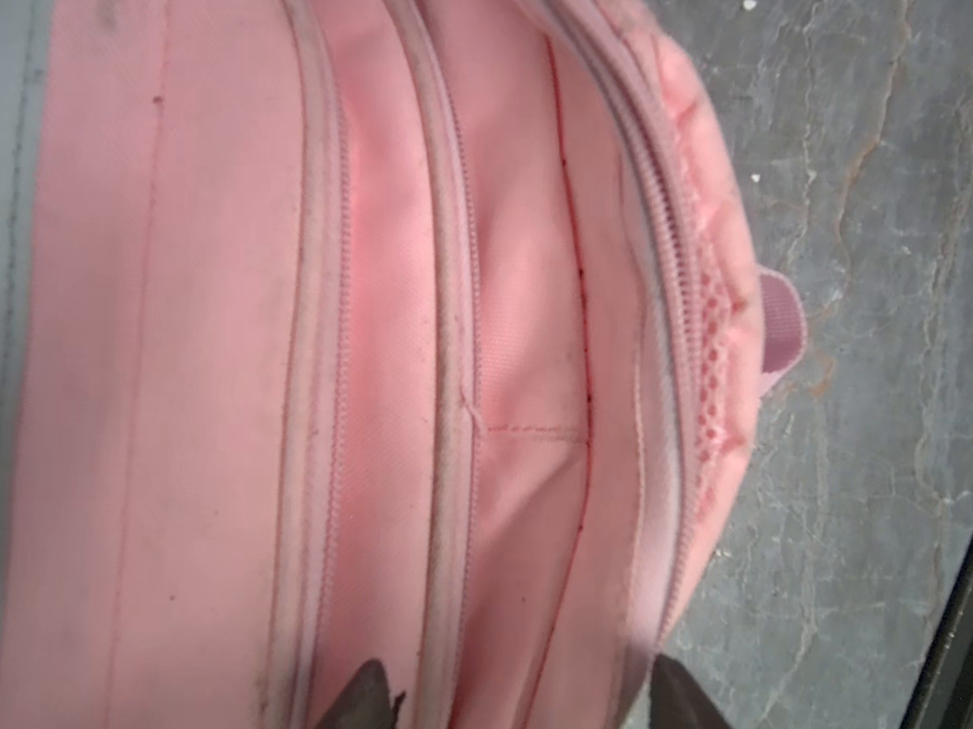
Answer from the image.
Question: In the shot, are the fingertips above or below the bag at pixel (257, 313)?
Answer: Below

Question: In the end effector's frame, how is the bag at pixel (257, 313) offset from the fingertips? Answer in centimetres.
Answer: 5.2 cm left, 4.9 cm up and 4.2 cm forward

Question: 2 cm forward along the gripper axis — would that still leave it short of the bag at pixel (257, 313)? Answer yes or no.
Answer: Yes

